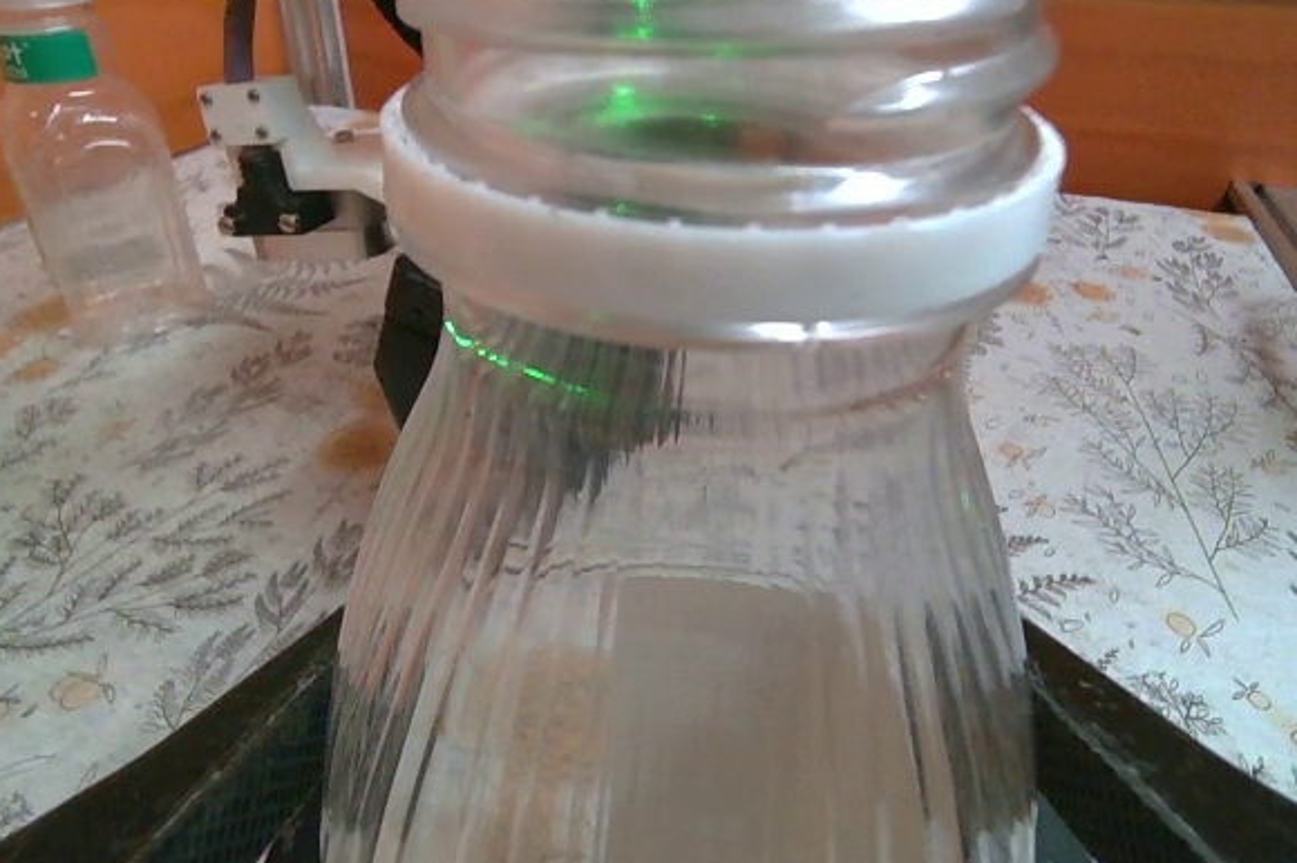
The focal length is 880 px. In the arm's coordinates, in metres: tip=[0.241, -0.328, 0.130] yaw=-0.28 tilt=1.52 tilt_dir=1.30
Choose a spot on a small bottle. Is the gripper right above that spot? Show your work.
Small bottle: pixel (77, 141)
Going straight down, the gripper lands at: (669, 640)
Gap right in the picture: about -0.242 m
Gap up in the picture: about 0.278 m
Picture right, in the arm's axes = (cos(yaw), sin(yaw)) = (cos(-0.28), sin(-0.28)) = (0.961, -0.276)
Picture up, in the arm's axes = (-sin(yaw), cos(yaw)) = (0.276, 0.961)
Move = gap right * picture right + gap up * picture up = -0.242 * (0.961, -0.276) + 0.278 * (0.276, 0.961) = (-0.156, 0.334) m
Goal = tip + move = (0.241, -0.328) + (-0.156, 0.334) = (0.085, 0.006) m
Length of the move = sqrt((-0.156)^2 + 0.334^2) = 0.369 m
Lined up (within 0.02 m)? 0.369 >= 0.02, so no
